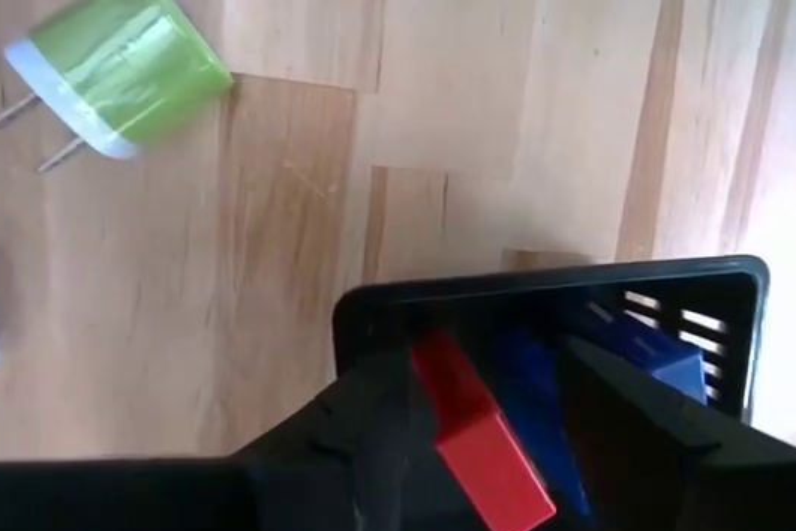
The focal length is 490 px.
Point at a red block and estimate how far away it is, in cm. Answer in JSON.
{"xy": [477, 444], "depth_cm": 10.5}
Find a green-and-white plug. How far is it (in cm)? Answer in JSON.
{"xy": [114, 62], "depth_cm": 10.4}
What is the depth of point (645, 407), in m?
0.071
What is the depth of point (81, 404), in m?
0.144
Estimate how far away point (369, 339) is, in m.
0.110
